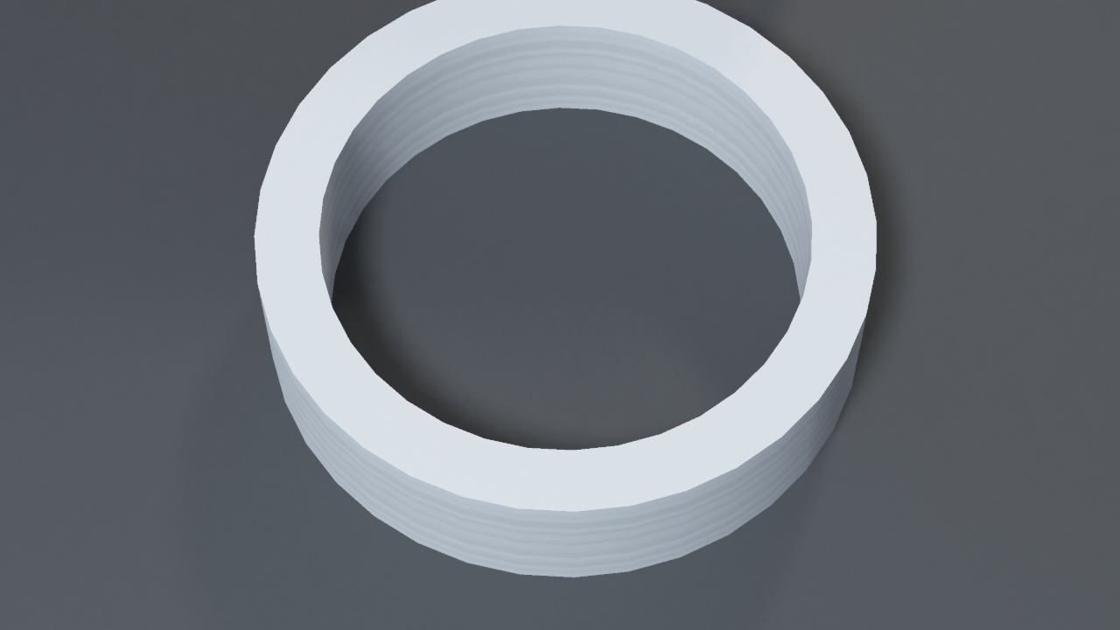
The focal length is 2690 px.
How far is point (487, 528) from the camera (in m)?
0.400
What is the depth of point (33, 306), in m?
0.435
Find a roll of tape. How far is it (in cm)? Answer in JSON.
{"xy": [584, 67], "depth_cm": 44.2}
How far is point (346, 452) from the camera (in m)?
0.404
